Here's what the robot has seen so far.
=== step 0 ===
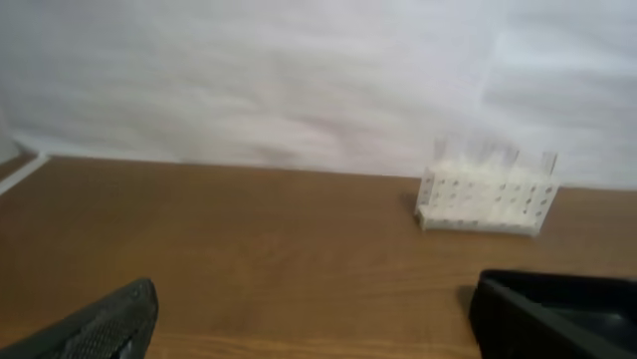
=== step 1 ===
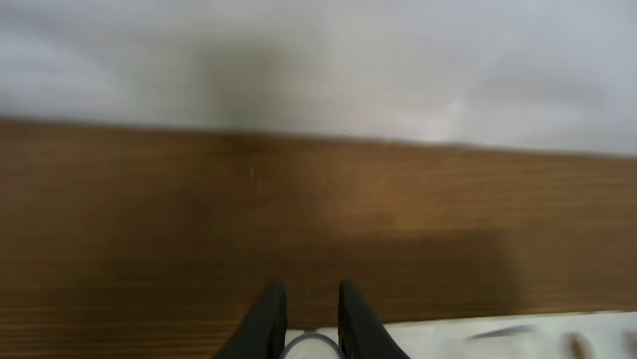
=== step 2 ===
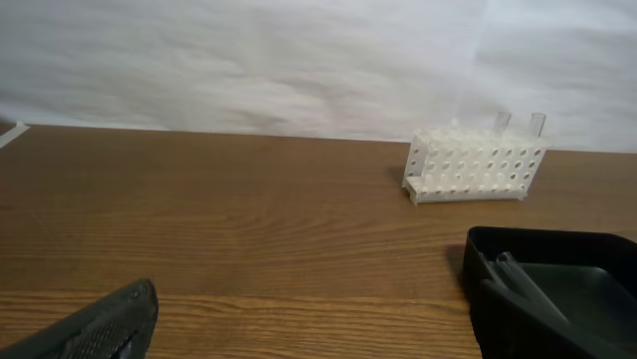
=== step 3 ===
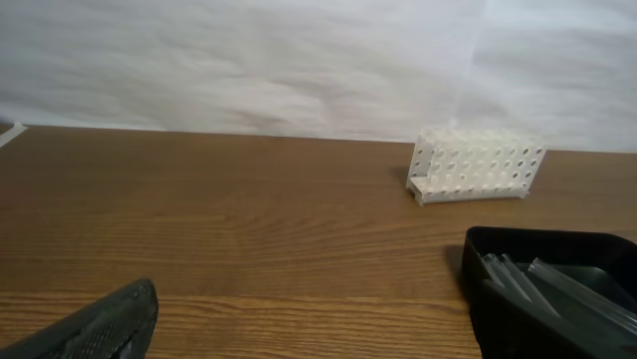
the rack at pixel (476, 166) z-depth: 0.44 m
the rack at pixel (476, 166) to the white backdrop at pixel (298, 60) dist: 0.34 m
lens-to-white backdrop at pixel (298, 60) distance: 0.56 m
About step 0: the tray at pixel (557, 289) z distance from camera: 0.34 m
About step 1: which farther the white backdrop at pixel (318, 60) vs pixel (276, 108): pixel (276, 108)
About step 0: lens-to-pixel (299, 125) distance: 0.61 m
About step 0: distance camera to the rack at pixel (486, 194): 0.44 m
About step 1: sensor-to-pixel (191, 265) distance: 0.22 m
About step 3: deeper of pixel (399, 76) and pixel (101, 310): pixel (399, 76)
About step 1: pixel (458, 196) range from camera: 0.27 m
